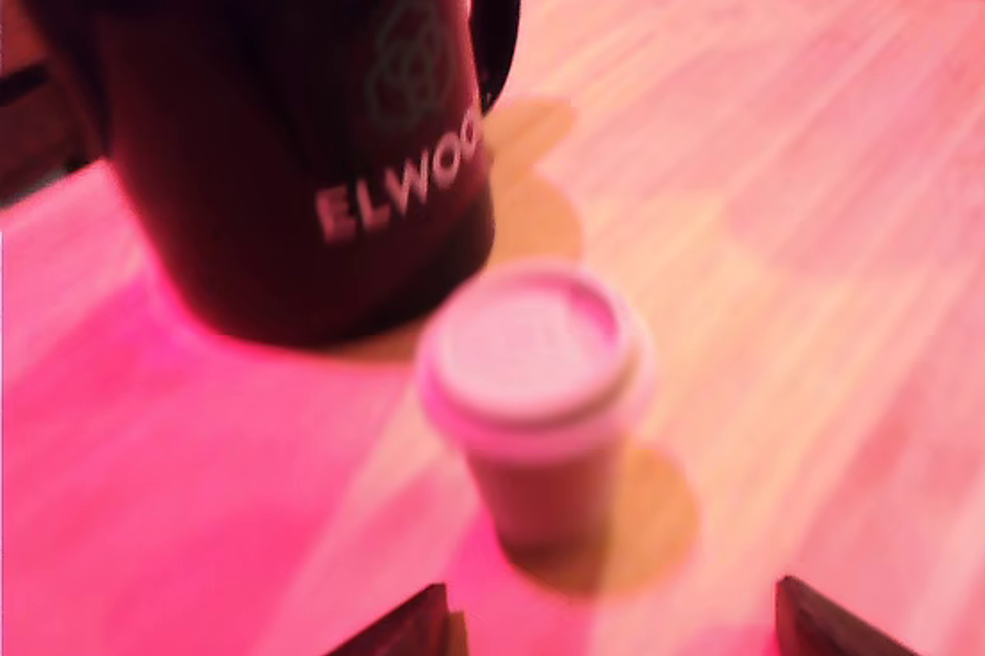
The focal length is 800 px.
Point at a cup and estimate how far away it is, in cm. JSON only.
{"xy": [538, 357], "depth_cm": 11.6}
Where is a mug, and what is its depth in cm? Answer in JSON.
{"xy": [291, 136], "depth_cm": 14.3}
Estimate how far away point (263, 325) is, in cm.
17.5
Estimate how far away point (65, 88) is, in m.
0.146
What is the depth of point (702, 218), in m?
0.206
